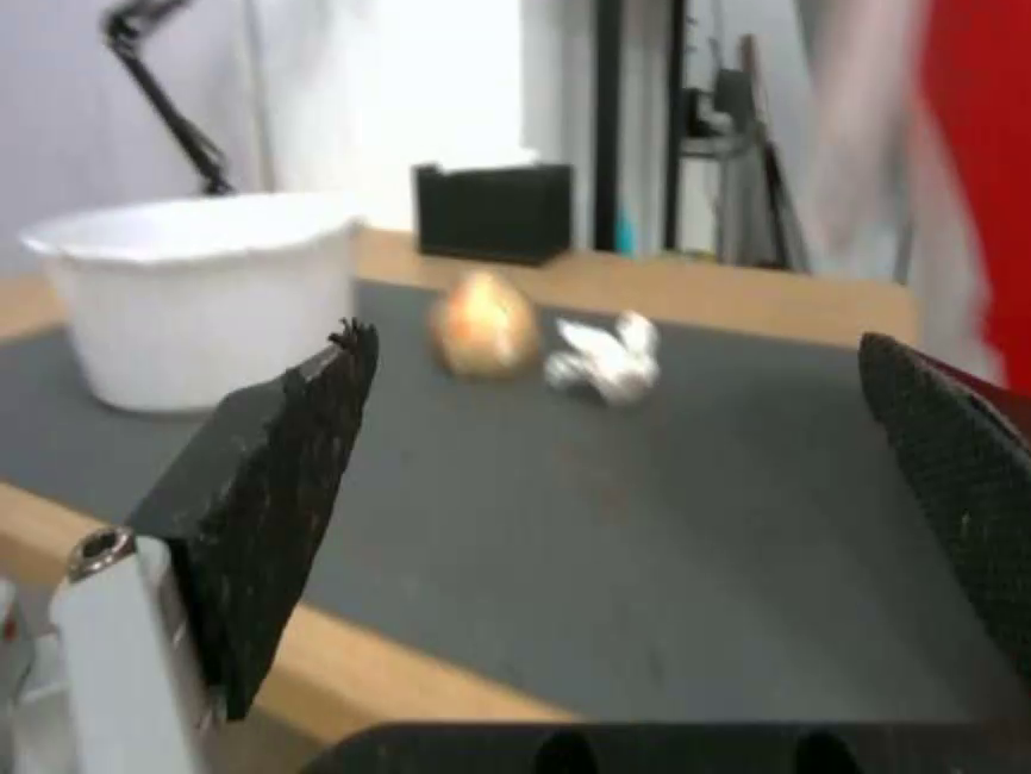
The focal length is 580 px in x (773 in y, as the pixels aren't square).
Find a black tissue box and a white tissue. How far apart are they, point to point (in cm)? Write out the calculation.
Black tissue box: pixel (510, 212), depth ≈ 82.9 cm
White tissue: pixel (617, 361), depth ≈ 42.1 cm
Offset in the image plane ≈ 19.3 cm
Depth offset = 82.9 - 42.1 = 40.8 cm
Straight-line distance = sqrt(offset in the image plane^2 + depth offset^2) = sqrt(19.3^2 + 40.8^2) = 45.1 cm
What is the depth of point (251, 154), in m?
1.104
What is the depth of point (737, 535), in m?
0.310
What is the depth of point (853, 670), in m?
0.238
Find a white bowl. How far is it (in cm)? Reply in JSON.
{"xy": [192, 295], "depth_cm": 38.0}
